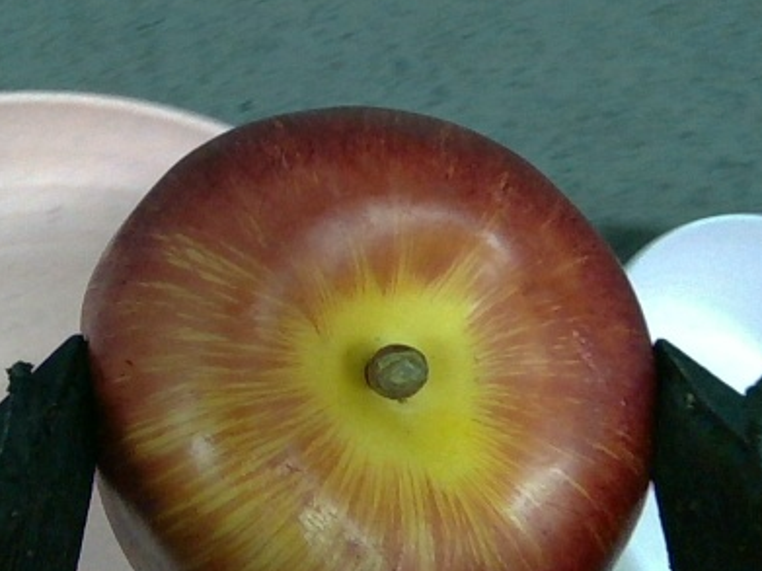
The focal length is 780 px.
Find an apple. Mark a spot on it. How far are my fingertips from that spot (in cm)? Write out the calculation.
Where the fingertips would meet: at (369, 372), depth: about 10.2 cm
Apple: at (373, 345), depth: about 8.8 cm
Ahead = object depth - fingertip depth = 8.8 - 10.2 = -1.4 cm
Right of the fingertips: about -0.1 cm
Down from the fingertips: about -0.5 cm
Total distance = sqrt(ahead^2 + right^2 + down^2) = sqrt((-1.4)^2 + (-0.1)^2 + (-0.5)^2) = 1.5 cm
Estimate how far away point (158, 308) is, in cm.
9.0
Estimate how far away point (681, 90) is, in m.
0.281
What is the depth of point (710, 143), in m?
0.275
